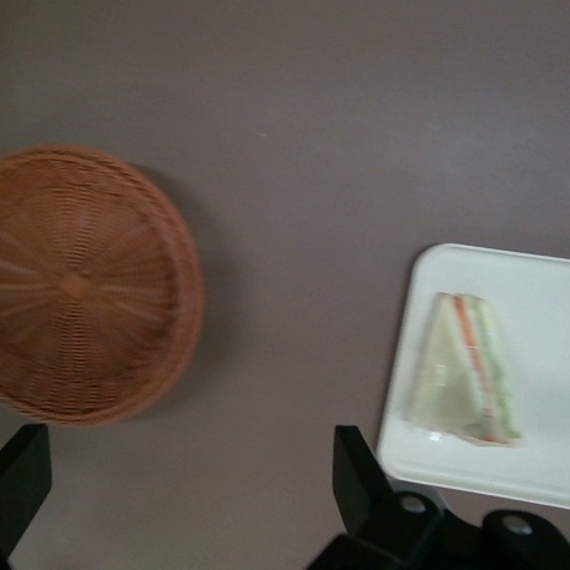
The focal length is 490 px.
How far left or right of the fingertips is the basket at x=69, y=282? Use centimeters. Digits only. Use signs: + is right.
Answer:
-16.6
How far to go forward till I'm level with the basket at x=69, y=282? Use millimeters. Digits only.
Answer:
375
